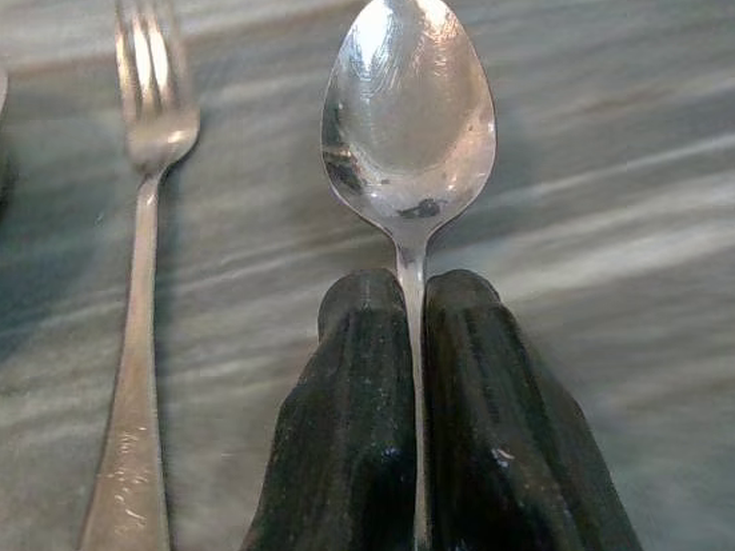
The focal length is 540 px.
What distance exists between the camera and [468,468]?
6.2 centimetres

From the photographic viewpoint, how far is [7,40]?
21.2cm

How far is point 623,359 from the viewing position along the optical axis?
0.337ft

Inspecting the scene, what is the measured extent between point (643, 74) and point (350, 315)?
0.431 feet

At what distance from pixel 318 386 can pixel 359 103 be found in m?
0.077

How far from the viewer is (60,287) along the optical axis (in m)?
0.127

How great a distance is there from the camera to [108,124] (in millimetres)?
166

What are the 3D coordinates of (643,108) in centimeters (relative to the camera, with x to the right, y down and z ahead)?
(7.6, -4.6, 14.8)

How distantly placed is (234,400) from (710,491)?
83 millimetres

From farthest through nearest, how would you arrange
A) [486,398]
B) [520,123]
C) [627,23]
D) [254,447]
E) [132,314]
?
1. [627,23]
2. [520,123]
3. [132,314]
4. [254,447]
5. [486,398]

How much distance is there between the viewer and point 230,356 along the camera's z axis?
11.1 cm

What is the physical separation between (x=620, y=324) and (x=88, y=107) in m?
0.167

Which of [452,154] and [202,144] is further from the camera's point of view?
[202,144]

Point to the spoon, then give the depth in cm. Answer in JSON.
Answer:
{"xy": [408, 110], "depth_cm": 12.4}

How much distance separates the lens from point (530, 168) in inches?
5.33

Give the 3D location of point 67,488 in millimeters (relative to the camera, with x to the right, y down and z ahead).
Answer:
(-53, 38, 97)

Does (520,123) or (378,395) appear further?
(520,123)

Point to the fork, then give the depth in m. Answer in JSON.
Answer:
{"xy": [146, 216], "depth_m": 0.139}

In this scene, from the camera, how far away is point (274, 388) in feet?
0.346
